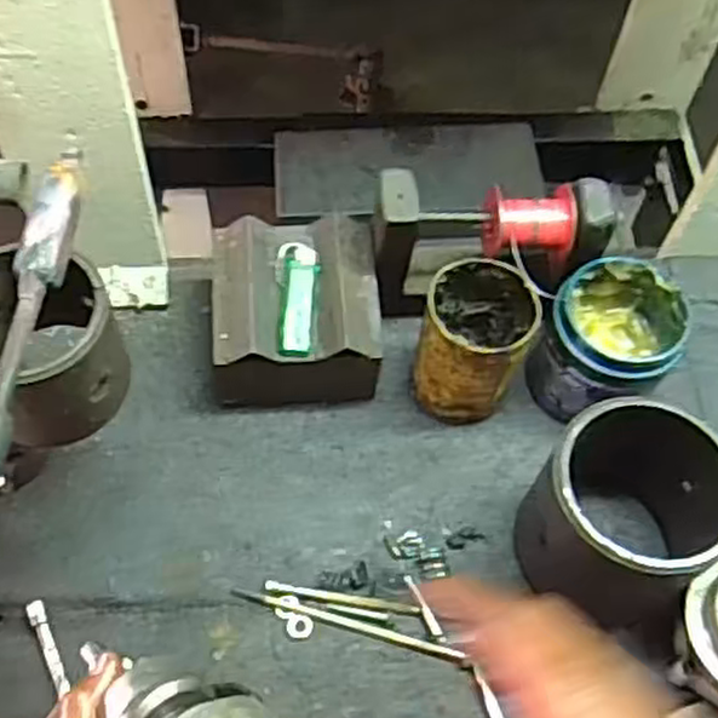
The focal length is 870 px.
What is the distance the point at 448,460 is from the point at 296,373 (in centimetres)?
13.4

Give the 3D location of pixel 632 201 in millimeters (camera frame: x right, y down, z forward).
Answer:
(401, -232, 1331)

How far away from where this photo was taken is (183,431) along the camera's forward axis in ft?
2.17

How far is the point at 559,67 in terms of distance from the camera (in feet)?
7.59

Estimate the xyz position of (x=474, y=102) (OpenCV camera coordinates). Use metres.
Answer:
(0.300, -0.677, 2.354)

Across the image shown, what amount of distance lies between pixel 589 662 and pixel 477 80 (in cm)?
214.1

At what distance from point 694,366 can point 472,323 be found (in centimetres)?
19.3

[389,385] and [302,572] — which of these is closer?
[302,572]

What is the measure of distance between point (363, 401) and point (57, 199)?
31.1 cm

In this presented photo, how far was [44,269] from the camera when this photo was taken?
0.44m

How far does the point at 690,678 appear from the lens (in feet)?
1.90

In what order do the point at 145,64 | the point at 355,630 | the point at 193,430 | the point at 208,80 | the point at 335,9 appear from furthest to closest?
1. the point at 335,9
2. the point at 208,80
3. the point at 145,64
4. the point at 193,430
5. the point at 355,630

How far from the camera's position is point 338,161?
102.7cm

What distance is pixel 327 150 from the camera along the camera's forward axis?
3.411 ft

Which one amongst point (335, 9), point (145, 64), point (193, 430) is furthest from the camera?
point (335, 9)

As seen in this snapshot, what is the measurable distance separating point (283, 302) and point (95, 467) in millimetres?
191

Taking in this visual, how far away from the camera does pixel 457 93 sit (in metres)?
2.34

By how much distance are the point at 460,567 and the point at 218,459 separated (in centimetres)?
19.4

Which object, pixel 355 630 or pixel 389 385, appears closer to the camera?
pixel 355 630

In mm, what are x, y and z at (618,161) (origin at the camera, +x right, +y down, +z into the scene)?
(361, -276, 1264)

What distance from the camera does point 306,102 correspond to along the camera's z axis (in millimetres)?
1998

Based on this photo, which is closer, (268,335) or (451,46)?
(268,335)

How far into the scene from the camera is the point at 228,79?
79.41 inches
